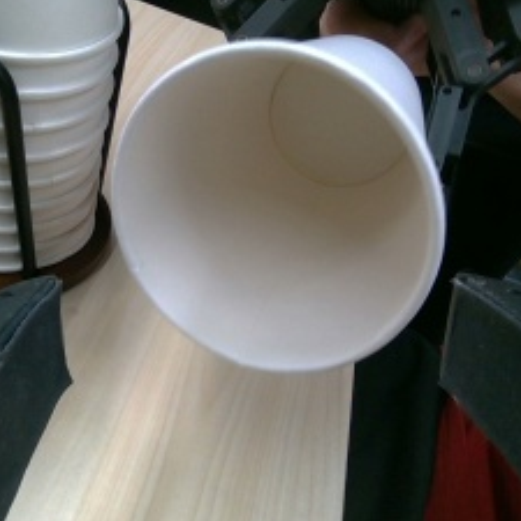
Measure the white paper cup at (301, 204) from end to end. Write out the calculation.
Real size ≈ 8.4 cm
Endpoints: (114, 210), (441, 200)
Apparent size = √((441 - 114)² + (210 - 200)²) = 327 px
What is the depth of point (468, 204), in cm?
44.0
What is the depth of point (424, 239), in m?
0.116
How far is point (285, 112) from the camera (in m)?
0.185
